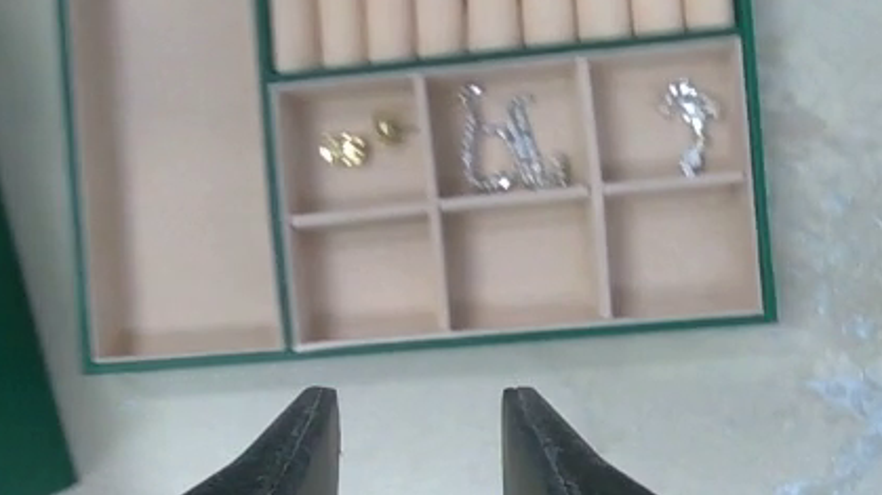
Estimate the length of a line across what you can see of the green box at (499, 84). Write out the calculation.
Real size: about 21.5 cm
Opposite edges: (69, 118), (755, 65)
Size in the image = sqrt((755 - 69)^2 + (118 - 65)^2) = 688 px
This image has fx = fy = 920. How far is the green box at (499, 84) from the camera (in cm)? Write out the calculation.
Depth = focal length * real size / size in the image = 920 * 21.5 / 688 = 28.8 cm
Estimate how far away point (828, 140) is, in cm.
29.1
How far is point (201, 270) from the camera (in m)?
0.30
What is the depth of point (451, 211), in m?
0.29
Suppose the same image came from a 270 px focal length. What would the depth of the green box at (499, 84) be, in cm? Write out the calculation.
Depth = focal length * real size / size in the image = 270 * 21.5 / 688 = 8.4 cm
